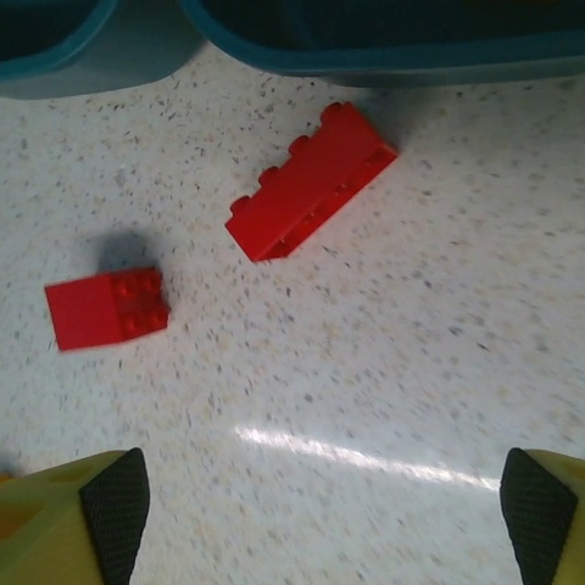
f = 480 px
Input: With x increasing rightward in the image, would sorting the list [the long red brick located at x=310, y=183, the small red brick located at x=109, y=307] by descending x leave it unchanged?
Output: yes
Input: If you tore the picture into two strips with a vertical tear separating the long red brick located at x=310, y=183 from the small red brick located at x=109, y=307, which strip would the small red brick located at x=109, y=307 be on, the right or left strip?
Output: left
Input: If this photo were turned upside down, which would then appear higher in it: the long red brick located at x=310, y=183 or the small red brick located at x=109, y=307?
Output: the small red brick
